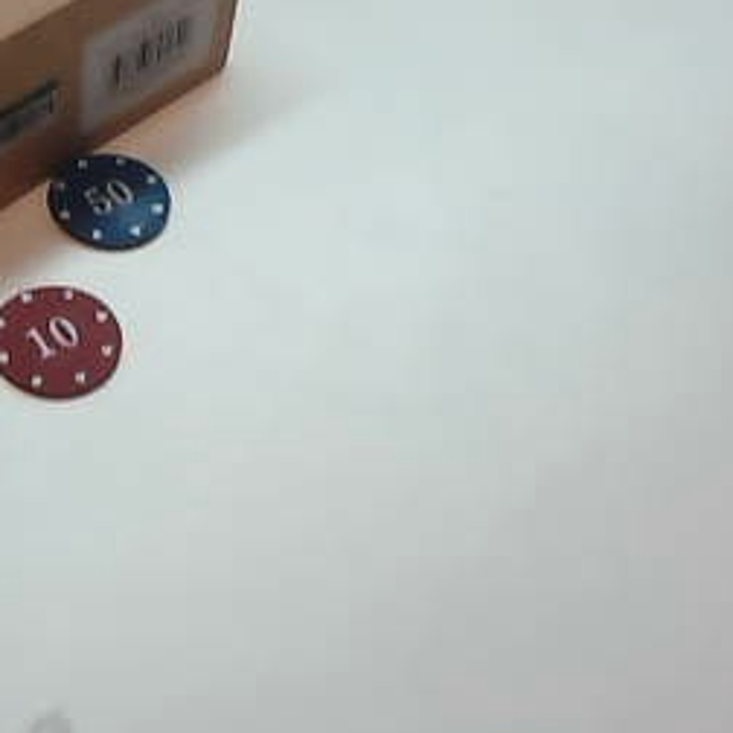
How wide is the blue chip at [109, 202], for grasping purposes? Use a full sentence.
Answer:
Measured across, the blue chip at [109, 202] comes to 3.8 centimetres.
